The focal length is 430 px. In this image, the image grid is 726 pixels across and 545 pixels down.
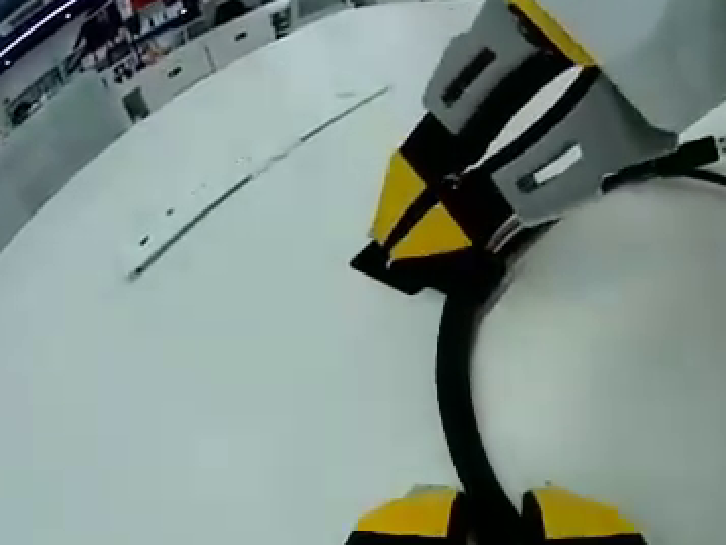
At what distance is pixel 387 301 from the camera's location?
199mm

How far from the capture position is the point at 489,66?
139mm

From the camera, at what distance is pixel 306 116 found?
16.34 inches

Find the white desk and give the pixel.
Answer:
(110,393)

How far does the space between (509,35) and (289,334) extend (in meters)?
0.160

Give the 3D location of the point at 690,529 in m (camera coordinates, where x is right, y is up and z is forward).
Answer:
(0.093, -0.081, 0.085)

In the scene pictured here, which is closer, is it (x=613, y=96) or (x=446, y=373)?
(x=613, y=96)

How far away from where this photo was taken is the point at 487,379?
15.3cm

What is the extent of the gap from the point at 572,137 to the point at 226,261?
217 mm

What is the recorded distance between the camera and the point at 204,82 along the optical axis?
0.815 m

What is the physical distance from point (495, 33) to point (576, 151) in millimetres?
137

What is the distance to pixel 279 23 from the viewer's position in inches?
90.11

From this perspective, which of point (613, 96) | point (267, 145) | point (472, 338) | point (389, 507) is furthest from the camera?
point (267, 145)

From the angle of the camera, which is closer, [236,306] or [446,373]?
[446,373]

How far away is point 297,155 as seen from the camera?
1.156ft

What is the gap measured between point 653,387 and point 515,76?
125mm

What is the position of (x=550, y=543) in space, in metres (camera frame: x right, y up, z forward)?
(0.036, -0.059, 0.073)

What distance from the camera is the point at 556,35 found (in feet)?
0.237
